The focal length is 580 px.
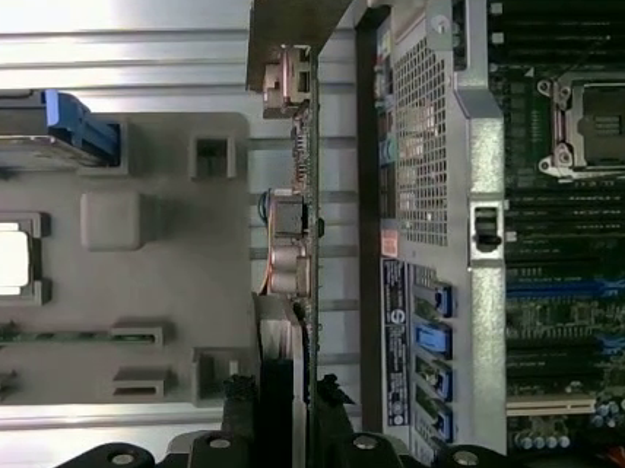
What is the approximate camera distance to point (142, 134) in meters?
0.398

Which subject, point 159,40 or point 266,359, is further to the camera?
point 159,40

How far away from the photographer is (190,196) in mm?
406

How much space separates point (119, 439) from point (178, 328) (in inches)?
3.70

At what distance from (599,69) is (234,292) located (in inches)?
12.02

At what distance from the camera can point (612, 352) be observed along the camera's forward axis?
43.5cm

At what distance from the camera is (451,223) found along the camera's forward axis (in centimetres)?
28.1

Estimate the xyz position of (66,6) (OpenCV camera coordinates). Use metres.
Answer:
(-0.176, -0.164, 0.393)

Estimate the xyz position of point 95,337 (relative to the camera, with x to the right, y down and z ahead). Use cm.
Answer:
(-14.8, 7.1, 38.1)

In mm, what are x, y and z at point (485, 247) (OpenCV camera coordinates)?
(76, 6, 264)

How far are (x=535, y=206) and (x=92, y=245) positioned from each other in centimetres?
30.7

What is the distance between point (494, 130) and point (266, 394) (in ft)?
0.568

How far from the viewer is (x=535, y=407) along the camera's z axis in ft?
1.389

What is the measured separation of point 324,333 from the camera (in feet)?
1.402

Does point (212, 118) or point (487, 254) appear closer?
point (487, 254)

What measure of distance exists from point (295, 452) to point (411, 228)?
22.4 cm

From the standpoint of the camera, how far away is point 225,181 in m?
0.409

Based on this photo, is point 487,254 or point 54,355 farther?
point 54,355

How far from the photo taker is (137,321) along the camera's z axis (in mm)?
403

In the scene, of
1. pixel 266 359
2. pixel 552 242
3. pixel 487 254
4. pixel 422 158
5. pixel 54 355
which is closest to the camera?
pixel 266 359

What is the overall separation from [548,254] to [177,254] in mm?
265

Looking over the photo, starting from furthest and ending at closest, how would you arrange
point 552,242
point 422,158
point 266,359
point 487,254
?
point 552,242, point 422,158, point 487,254, point 266,359

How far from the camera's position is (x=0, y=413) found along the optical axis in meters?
0.399
